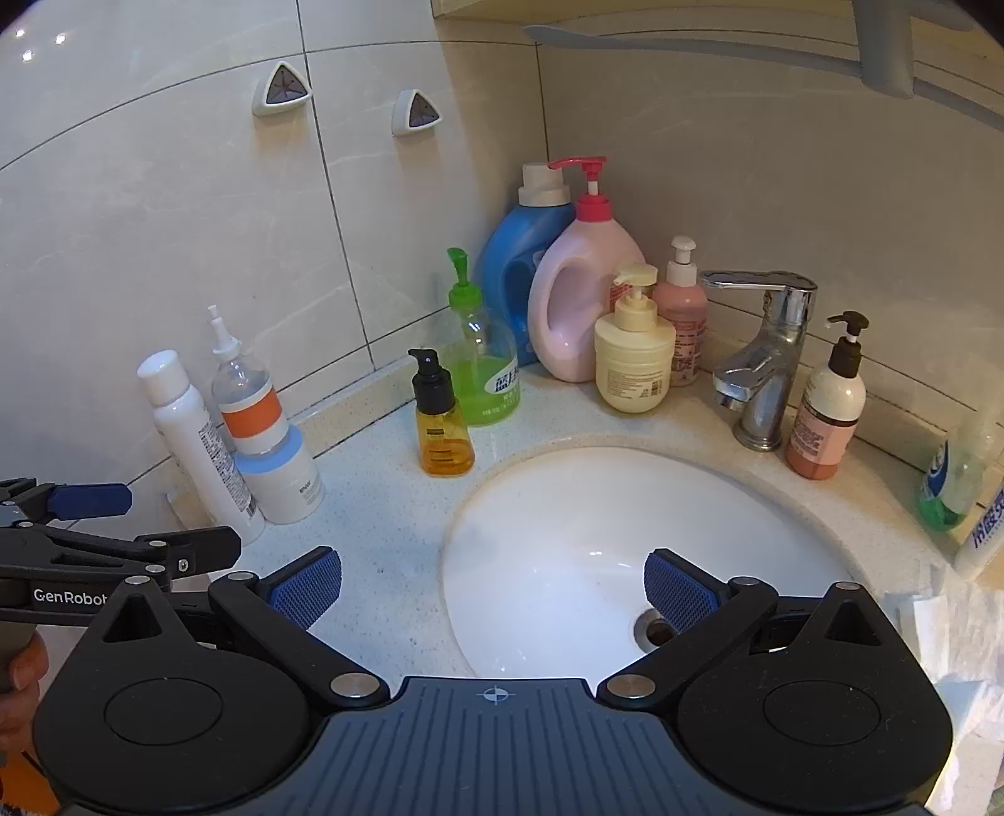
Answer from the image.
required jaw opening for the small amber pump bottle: 3.5 cm
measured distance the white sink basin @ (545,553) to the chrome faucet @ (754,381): 27.0 cm
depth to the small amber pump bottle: 38.5 cm
